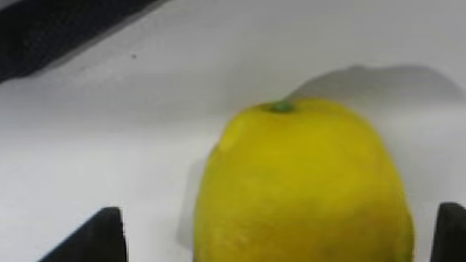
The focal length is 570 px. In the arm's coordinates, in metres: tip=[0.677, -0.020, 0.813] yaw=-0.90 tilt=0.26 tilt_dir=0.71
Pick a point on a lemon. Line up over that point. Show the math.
Lemon: at (302, 256)
Going straight down, the gripper lands at: (275, 244)
Gap right in the image ≈ 0.005 m
Gap up in the image ≈ 0.001 m
Image right, in the arm's axes = (cos(yaw), sin(yaw)) = (cos(-0.90), sin(-0.90)) = (0.622, -0.783)
Image up, in the arm's axes = (-sin(yaw), cos(yaw)) = (0.783, 0.622)
Move = gap right * image right + gap up * image up = 0.005 * (0.622, -0.783) + 0.001 * (0.783, 0.622) = (0.004, -0.003) m
Goal = tip + move = (0.677, -0.020) + (0.004, -0.003) = (0.681, -0.023) m
Distance to move = sqrt(0.004^2 + (-0.003)^2) = 0.005 m
Lined up already (within 0.02 m)? 0.005 < 0.02, so yes
